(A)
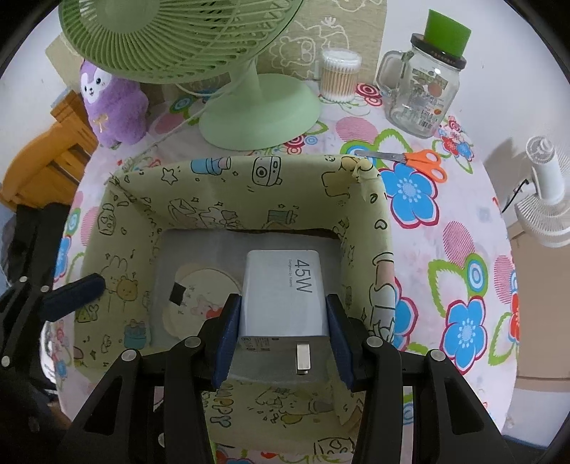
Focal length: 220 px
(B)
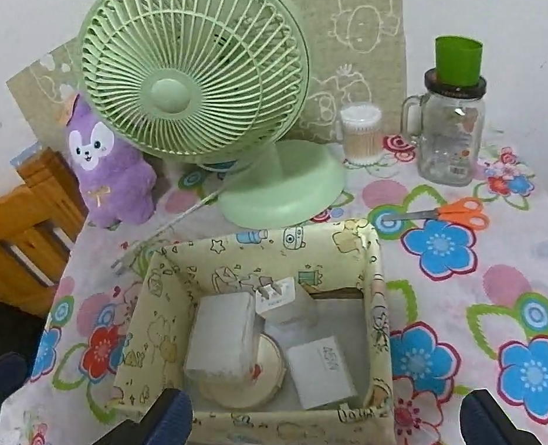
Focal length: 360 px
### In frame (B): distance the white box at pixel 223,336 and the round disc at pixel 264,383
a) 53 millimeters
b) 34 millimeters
a

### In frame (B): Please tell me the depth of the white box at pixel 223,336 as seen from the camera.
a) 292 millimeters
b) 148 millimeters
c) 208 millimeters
a

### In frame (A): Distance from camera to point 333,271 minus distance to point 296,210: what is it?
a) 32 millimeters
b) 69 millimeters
a

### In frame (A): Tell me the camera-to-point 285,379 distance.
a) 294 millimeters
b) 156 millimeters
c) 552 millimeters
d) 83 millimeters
b

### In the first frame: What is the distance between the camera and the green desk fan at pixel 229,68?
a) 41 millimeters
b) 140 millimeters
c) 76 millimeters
b

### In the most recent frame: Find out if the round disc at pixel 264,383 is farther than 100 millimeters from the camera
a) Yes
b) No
a

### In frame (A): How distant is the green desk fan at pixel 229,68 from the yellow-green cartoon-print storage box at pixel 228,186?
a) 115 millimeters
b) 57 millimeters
a

